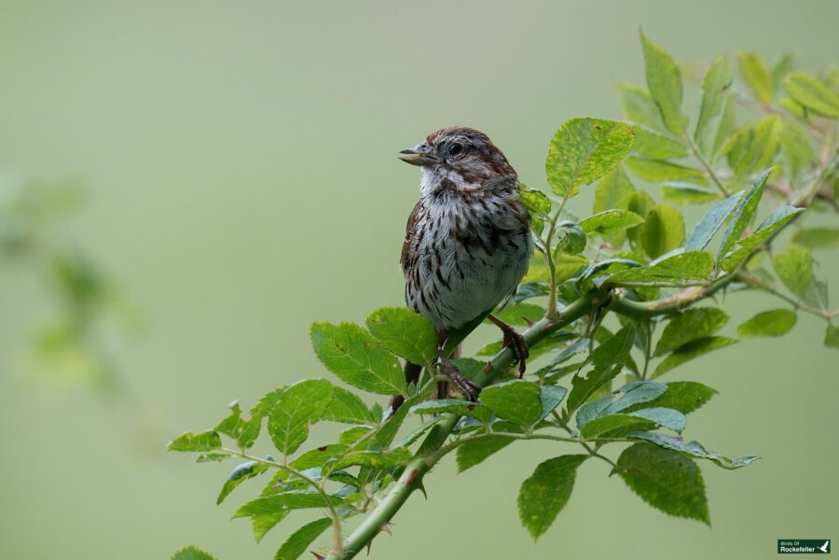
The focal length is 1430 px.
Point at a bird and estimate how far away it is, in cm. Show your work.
Position in the image: (464, 244)
Endpoints: (464, 129), (464, 395)
Apparent span = 395 − 129 = 266 px
Actual span ≈ 8.5 cm
Distance from the camera = focal length × actual span ÷ apparent span = 1430 × 8.5 ÷ 266 = 45.7 cm
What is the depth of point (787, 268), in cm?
37.4
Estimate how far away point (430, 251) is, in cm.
46.2
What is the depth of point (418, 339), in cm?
32.2
